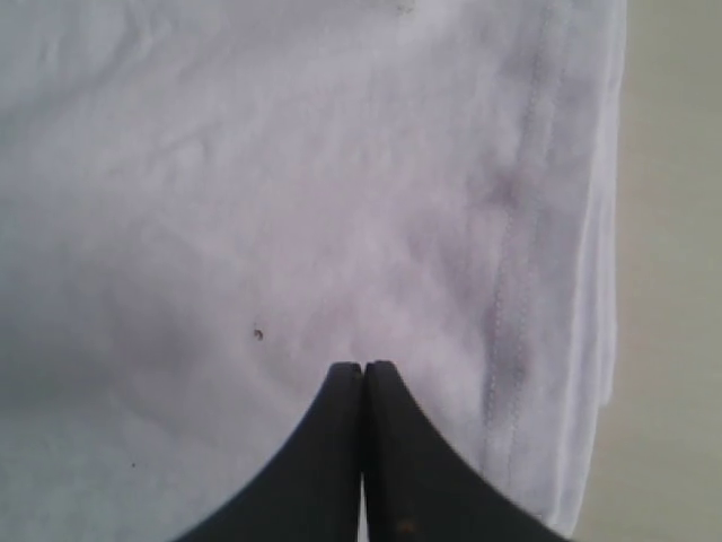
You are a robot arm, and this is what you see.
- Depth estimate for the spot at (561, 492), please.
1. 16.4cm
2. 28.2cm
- 1.
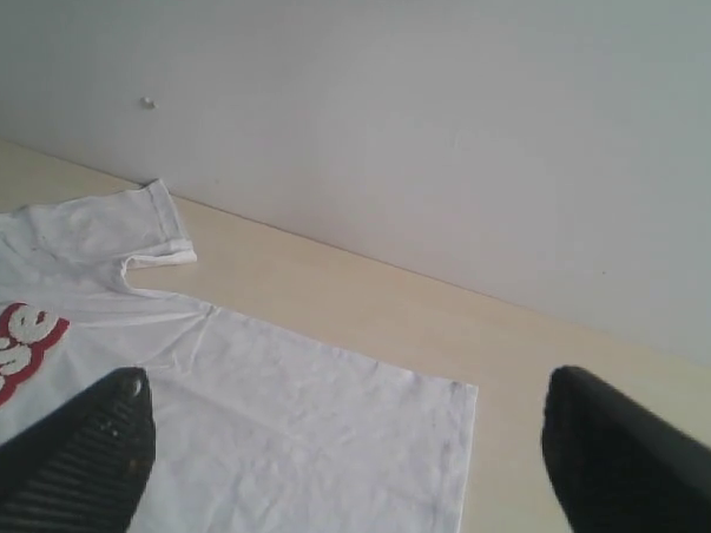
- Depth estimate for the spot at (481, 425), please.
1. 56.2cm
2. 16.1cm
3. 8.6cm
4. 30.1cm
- 1.
